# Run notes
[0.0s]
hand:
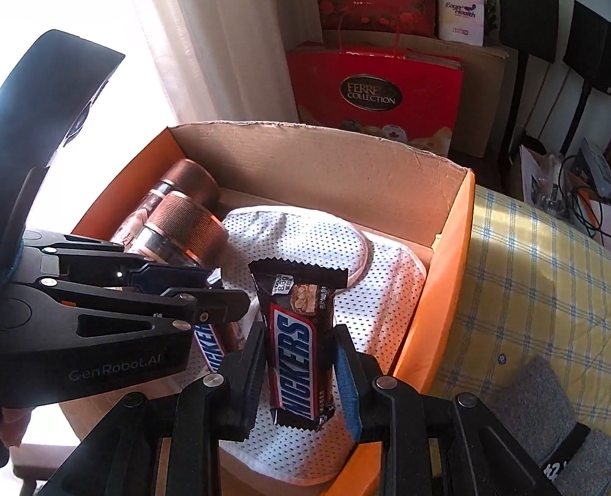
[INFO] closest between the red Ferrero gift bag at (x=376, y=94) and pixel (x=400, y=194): Pixel (x=400, y=194)
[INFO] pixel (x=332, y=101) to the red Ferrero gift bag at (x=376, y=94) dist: 4 inches
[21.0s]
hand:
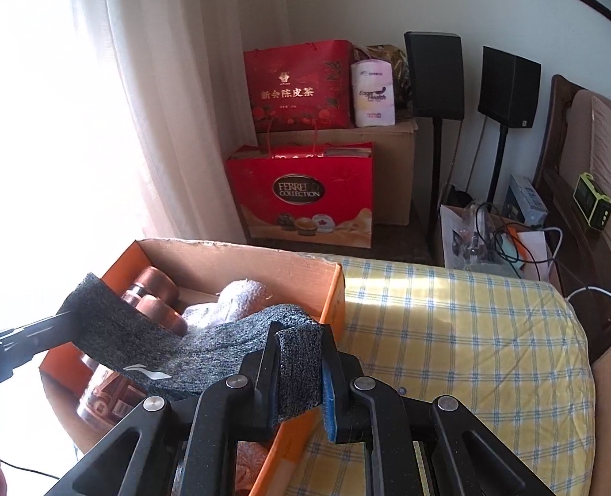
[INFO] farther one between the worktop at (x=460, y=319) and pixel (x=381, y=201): Pixel (x=381, y=201)
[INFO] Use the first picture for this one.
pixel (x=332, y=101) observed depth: 19 inches
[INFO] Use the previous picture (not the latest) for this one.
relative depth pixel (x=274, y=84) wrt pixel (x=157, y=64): 6 inches
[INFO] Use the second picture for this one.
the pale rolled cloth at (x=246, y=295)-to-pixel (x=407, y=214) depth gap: 16 inches
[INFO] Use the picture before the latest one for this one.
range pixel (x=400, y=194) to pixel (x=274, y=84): 12 inches
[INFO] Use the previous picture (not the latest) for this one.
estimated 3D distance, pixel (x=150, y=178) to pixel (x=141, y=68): 5 inches
